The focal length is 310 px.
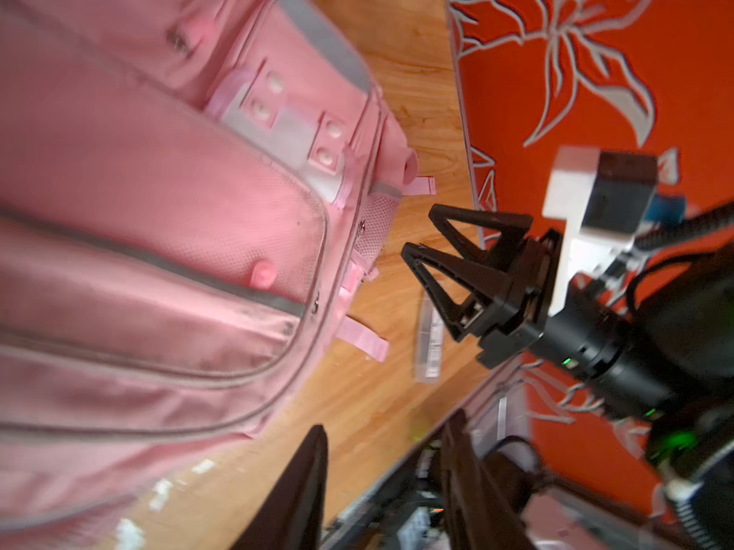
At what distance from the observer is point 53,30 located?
0.555 feet

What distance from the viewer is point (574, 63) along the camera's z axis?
449 mm

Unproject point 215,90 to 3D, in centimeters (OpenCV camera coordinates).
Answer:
(-10.4, -12.0, 21.5)

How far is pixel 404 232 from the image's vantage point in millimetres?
436

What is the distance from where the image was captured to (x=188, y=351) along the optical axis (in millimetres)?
184

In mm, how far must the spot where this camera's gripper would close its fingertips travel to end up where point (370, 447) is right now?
341

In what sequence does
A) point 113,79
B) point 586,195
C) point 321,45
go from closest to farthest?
point 586,195
point 113,79
point 321,45

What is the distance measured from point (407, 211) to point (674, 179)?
368 mm

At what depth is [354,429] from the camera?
0.383m

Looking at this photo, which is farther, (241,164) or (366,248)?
(366,248)

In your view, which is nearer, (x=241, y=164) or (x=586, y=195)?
(x=586, y=195)

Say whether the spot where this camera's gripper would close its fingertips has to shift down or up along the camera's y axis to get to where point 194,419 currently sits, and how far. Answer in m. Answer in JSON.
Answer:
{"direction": "down", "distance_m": 0.029}

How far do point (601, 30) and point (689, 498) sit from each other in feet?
1.737

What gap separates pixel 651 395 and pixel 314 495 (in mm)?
234

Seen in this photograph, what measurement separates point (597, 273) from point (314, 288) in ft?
0.614

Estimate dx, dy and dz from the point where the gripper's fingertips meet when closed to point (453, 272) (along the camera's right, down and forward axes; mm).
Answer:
(55, -49, 112)

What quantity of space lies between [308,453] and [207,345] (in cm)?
13.3

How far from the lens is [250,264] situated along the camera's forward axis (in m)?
0.207

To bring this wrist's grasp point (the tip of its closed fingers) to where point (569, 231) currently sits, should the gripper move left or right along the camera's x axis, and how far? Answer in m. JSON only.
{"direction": "right", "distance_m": 0.108}

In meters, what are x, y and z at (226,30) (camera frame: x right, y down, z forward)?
(-0.102, -0.167, 0.225)

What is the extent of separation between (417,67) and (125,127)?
412 millimetres

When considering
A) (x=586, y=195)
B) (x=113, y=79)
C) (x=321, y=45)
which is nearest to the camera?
(x=586, y=195)

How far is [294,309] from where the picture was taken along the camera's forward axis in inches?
8.76

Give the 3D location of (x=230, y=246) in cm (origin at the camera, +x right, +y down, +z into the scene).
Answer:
(-8.6, -1.7, 20.2)

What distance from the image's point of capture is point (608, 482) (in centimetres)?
58.3

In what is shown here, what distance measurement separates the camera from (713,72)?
1.135ft

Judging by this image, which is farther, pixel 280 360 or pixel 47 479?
pixel 280 360
